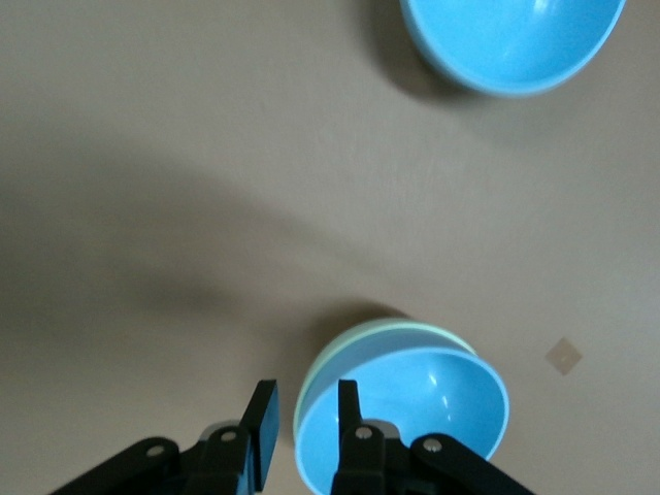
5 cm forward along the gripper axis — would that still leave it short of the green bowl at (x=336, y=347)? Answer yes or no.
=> Yes
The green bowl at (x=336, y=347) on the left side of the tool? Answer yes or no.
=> No
